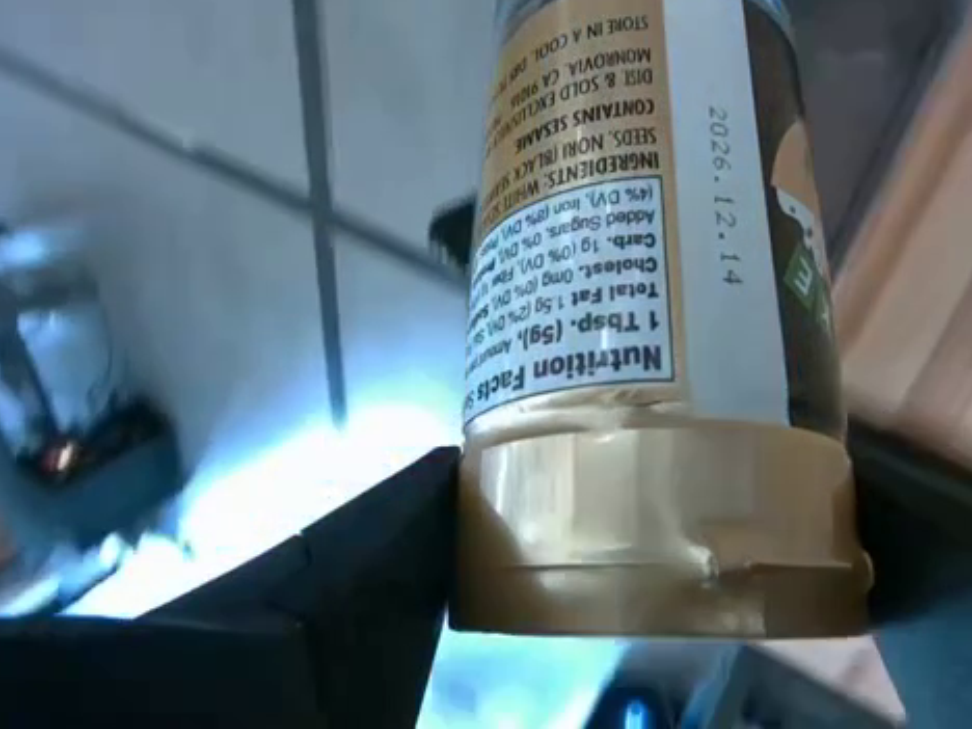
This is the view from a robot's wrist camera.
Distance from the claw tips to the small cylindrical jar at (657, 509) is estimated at 31 mm.
